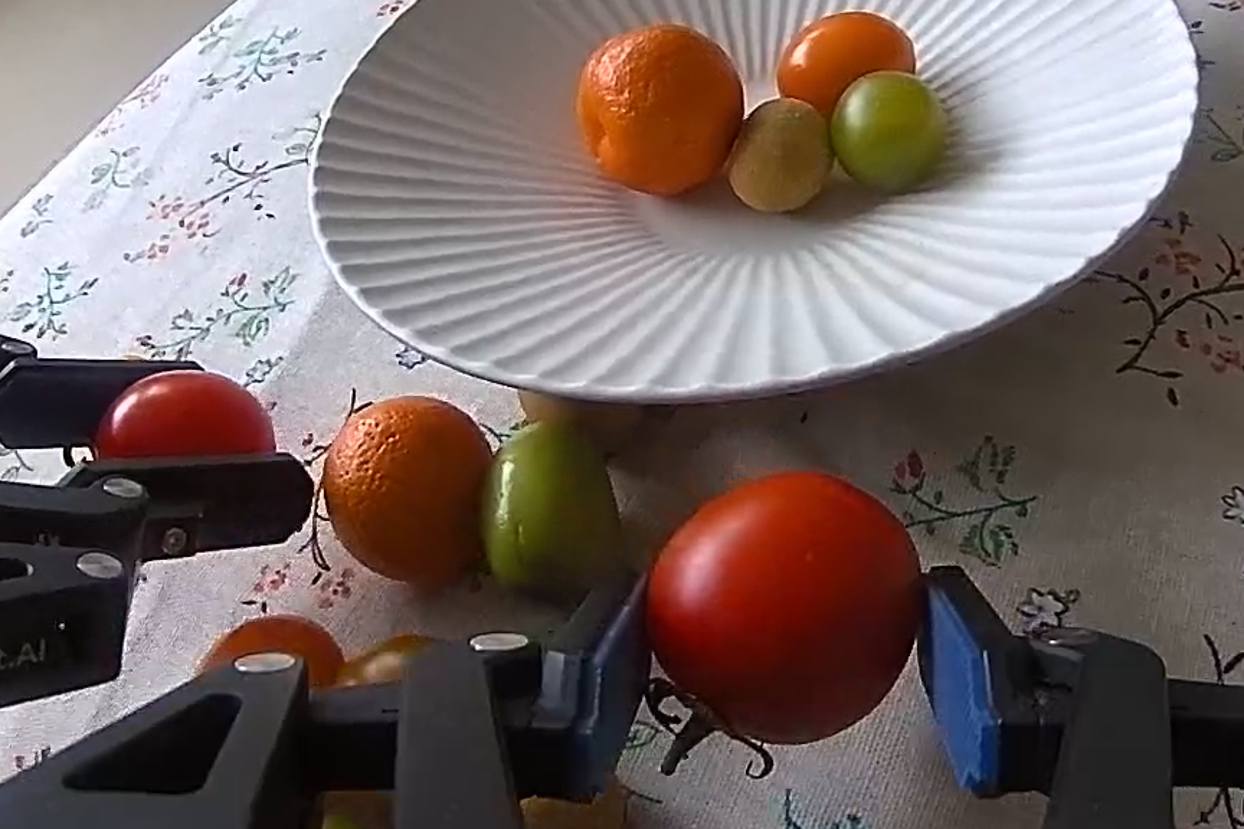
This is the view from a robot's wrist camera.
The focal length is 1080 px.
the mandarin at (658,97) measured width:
3.9 centimetres.
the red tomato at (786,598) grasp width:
3.3 centimetres.
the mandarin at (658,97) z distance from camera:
23.7 centimetres.
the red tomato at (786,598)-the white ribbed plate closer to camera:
The red tomato.
